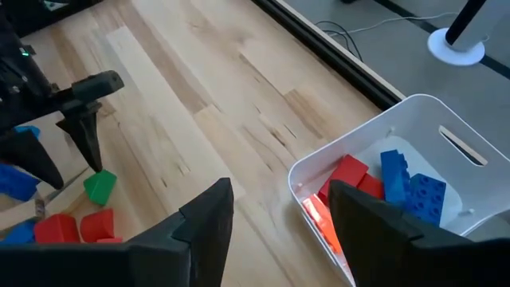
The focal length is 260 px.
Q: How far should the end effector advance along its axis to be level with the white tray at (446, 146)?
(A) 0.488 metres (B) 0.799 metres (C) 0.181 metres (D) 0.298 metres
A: C
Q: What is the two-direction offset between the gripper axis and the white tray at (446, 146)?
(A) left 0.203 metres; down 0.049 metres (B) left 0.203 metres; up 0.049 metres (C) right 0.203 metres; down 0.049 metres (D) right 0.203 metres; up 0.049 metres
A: C
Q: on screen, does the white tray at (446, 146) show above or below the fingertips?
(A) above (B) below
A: A
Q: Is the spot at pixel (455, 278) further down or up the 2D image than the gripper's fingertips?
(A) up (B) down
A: B
